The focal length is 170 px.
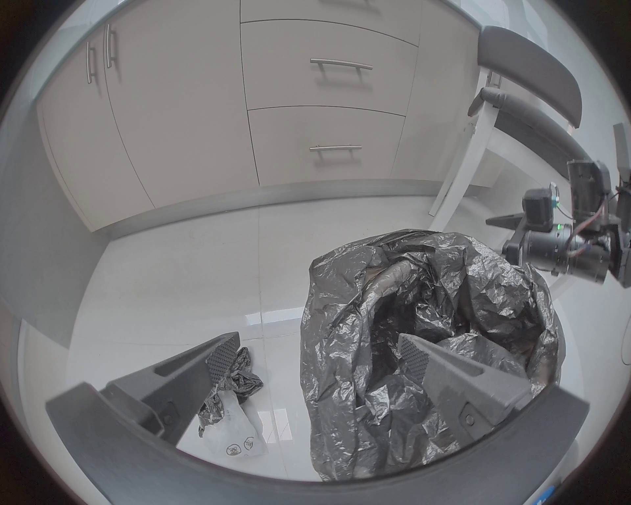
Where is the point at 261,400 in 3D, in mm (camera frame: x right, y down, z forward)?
(-96, 269, 238)

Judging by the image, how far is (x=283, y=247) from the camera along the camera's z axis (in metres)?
0.48

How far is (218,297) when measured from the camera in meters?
0.37

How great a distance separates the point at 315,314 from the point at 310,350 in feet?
0.08

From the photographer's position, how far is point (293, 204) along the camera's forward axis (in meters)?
0.62

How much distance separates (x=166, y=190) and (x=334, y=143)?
0.53 metres

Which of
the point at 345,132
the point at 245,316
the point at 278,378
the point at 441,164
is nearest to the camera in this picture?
the point at 278,378

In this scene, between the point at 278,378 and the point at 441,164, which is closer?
the point at 278,378

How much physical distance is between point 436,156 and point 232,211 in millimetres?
811

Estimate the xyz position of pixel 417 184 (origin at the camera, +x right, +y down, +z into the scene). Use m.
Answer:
(0.462, -0.308, 0.663)

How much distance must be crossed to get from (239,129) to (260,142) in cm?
6.5

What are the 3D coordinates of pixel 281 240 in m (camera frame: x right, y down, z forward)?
(-0.098, -0.035, 0.500)

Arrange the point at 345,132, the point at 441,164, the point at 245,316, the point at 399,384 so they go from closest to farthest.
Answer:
the point at 399,384 → the point at 245,316 → the point at 345,132 → the point at 441,164

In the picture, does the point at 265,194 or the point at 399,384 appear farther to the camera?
the point at 265,194

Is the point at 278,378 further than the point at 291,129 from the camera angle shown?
No

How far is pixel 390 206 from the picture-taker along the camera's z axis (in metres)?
0.64

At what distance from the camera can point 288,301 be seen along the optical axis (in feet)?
1.24

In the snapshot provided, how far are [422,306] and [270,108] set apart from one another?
495 millimetres

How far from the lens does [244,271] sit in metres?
0.42

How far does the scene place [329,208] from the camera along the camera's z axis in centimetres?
60.9

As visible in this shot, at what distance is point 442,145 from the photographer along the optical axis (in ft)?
1.55

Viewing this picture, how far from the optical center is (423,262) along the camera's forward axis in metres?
0.14

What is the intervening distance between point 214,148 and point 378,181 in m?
0.58
